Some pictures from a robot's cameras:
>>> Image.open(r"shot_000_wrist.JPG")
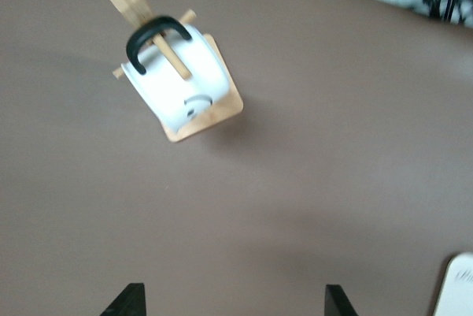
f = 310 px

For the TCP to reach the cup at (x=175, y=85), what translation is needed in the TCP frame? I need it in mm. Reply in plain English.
I'd say 71 millimeters left, 151 millimeters up and 161 millimeters forward.
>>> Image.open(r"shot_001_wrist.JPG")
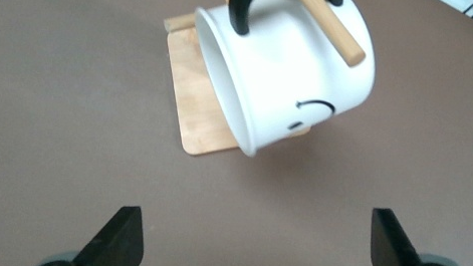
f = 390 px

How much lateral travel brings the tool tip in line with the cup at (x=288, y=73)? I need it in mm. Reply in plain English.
Should be 14 millimeters right.
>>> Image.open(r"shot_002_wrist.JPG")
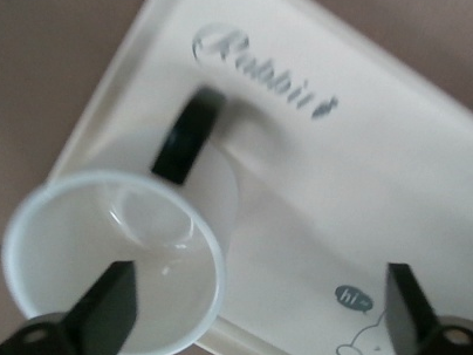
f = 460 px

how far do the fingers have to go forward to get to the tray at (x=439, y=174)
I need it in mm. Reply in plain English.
105 millimeters more.
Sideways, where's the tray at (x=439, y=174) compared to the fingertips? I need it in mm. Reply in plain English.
It's 99 millimeters right.
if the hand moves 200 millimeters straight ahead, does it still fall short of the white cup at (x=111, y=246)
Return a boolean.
False
